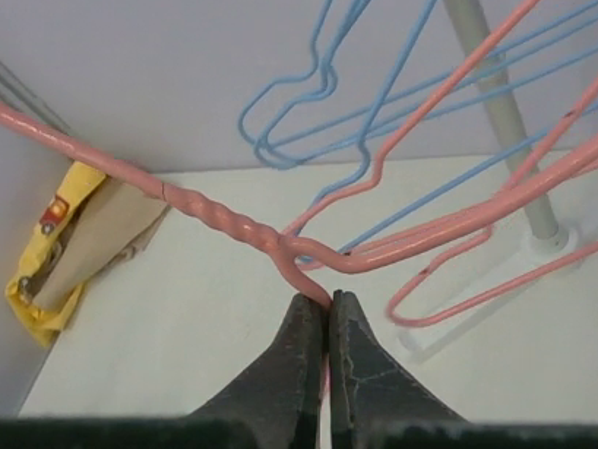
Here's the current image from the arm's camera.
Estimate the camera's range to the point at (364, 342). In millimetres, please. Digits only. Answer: 107
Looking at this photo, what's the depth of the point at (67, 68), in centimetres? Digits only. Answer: 86.7
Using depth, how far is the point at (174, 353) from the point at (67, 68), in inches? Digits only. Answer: 16.1
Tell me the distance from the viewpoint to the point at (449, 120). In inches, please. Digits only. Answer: 27.9
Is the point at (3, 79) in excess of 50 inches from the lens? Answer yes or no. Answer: no
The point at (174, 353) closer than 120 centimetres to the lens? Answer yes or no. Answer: yes
